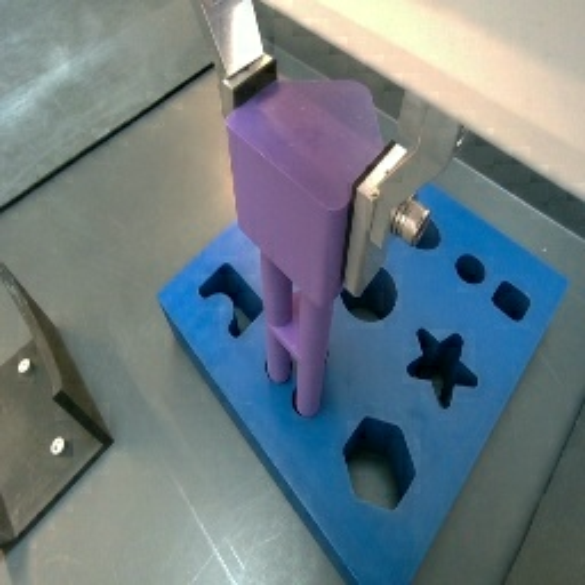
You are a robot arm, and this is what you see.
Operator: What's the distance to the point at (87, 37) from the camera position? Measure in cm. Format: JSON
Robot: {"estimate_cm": 46.5}
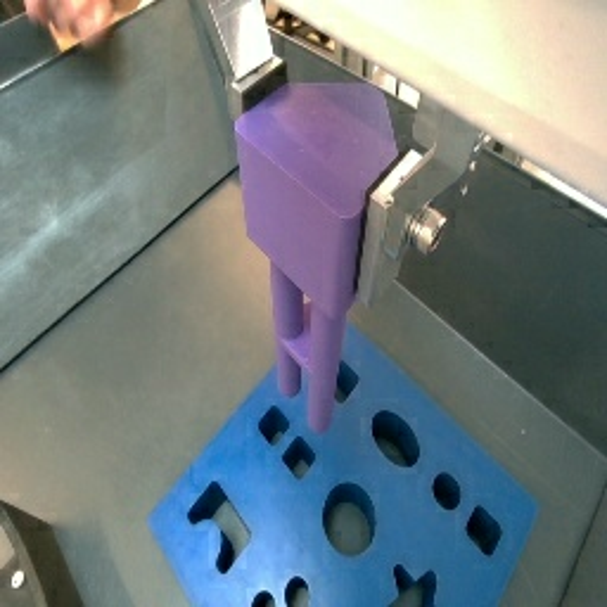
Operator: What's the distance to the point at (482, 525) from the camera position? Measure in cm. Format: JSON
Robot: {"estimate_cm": 30.9}
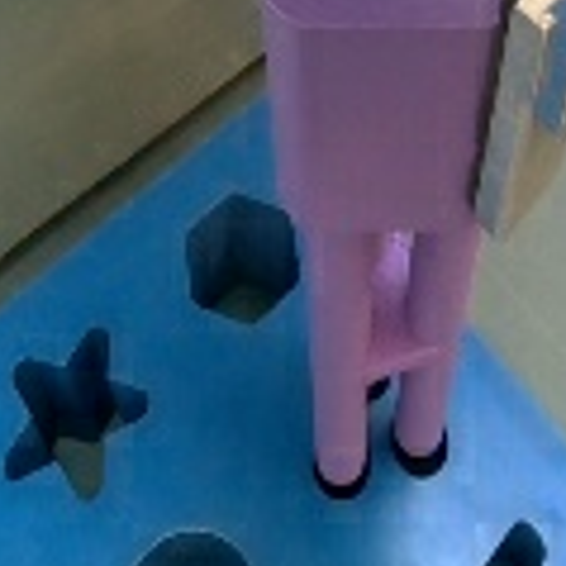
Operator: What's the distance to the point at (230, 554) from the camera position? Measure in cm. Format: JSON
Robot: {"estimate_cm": 23.9}
